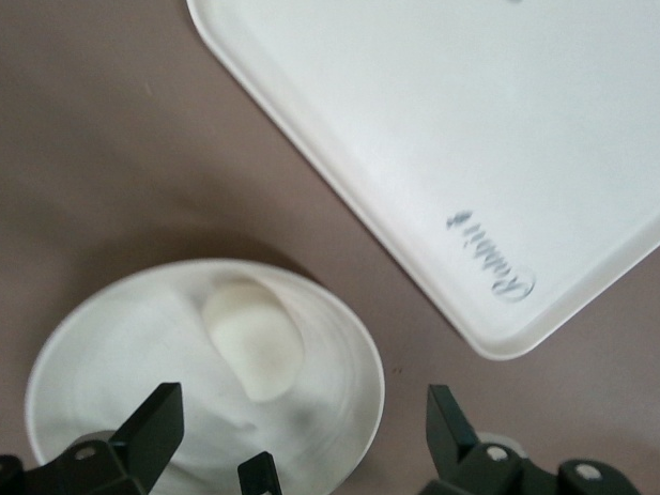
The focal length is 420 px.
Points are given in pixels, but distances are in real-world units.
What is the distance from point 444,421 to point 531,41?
0.205m

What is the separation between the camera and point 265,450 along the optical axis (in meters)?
0.280

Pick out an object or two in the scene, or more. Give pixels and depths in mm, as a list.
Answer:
- plate [338,355]: 261 mm
- bun [252,339]: 235 mm

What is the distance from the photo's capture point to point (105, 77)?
18.9 centimetres

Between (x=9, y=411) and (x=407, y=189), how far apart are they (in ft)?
0.857

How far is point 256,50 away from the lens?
7.66 inches

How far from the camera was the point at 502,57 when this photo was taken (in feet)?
0.730

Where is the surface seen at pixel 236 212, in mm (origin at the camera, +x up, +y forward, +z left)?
(19, 223, 50)

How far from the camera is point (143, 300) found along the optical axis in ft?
0.723

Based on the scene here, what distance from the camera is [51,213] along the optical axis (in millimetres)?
204

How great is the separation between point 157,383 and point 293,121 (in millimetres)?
173

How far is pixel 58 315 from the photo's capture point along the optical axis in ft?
0.729

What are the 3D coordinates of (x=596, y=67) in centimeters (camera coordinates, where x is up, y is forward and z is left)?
(10.3, 23.6, -15.2)

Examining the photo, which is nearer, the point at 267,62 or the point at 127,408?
the point at 267,62

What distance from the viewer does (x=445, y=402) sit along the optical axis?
0.131 meters

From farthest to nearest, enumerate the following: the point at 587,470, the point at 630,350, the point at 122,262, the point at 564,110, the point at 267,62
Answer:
the point at 630,350
the point at 564,110
the point at 122,262
the point at 267,62
the point at 587,470

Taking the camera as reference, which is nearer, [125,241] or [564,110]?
[125,241]

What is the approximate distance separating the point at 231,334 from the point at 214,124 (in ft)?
0.369
